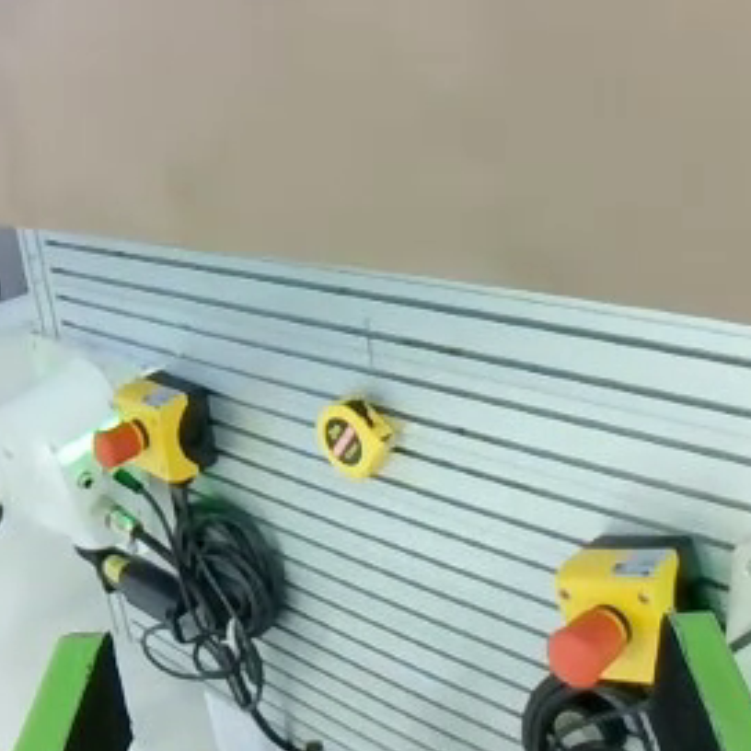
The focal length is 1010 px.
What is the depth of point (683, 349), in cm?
55.4
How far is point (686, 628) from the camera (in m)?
0.131
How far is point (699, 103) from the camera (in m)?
0.356
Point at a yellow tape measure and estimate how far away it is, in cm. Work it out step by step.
Location: (357, 434)
Edges: (326, 407), (383, 464)
Span in the image = √((383 - 326)² + (464 - 407)²) = 81 px
Actual span ≈ 6.2 cm
Distance = focal length · actual span / span in the image = 1010 · 6.2 / 81 = 77.3 cm
